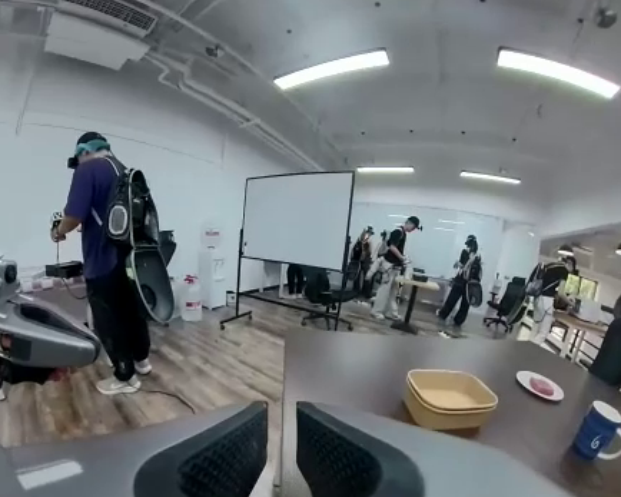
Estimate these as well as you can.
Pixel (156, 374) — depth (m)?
Estimated at 1.207 metres.

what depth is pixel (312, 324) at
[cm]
Depth: 282.5 centimetres.

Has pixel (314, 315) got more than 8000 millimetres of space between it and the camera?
no

